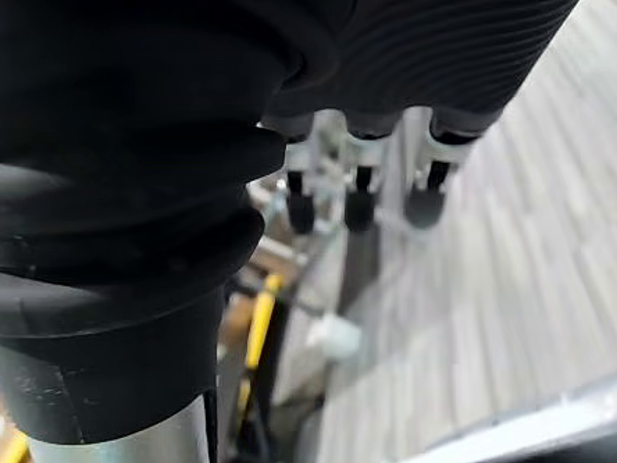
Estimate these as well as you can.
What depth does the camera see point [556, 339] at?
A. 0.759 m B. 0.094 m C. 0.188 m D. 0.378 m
A

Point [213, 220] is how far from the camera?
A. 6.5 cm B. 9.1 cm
A

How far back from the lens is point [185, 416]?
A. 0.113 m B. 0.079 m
B

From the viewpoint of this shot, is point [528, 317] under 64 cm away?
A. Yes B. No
B

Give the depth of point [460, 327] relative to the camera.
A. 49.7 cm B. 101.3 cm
B

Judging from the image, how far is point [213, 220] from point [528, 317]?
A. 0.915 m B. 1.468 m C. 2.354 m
A

